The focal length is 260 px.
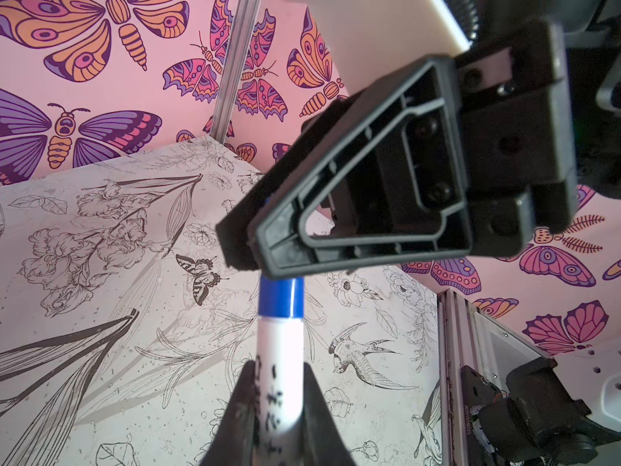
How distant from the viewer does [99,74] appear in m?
0.379

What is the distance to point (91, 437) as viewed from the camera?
218 millimetres

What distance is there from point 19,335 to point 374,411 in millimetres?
434

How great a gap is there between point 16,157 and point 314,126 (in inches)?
19.61

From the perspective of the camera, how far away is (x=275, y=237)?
70 mm

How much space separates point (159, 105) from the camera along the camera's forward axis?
51.4 cm

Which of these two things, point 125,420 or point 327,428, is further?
point 125,420

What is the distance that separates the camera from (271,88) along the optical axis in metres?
0.644

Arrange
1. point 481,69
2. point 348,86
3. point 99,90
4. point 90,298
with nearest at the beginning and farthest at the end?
point 481,69 < point 348,86 < point 90,298 < point 99,90

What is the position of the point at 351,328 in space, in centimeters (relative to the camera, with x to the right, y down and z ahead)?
(6.5, 15.2, 46.5)

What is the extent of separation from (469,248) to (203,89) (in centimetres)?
68.2

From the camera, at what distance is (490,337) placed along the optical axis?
25.07 inches

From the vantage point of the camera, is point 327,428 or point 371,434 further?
point 371,434

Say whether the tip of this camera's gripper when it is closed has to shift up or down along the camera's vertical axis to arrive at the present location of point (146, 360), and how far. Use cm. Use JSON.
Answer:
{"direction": "down", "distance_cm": 8.7}

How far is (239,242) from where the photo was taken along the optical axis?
0.253ft

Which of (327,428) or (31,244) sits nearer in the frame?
(327,428)

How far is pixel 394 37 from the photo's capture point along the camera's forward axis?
11.0 cm

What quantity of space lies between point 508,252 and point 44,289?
0.422 meters

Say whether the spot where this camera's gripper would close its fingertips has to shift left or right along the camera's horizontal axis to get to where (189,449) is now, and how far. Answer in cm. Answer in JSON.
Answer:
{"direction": "left", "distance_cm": 10.8}

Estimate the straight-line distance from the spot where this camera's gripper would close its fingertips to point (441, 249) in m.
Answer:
0.074

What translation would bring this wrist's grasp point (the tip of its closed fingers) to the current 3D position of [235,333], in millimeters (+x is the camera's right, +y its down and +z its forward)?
(-92, 81, 261)

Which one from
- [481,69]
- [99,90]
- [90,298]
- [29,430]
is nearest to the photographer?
[481,69]

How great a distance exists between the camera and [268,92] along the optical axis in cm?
64.9

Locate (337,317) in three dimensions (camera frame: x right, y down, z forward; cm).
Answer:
(4.1, 13.6, 46.6)

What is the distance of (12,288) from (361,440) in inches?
17.74

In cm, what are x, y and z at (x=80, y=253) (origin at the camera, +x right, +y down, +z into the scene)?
(-31.4, 2.7, 31.7)

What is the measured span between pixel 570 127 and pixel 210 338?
35.8 cm
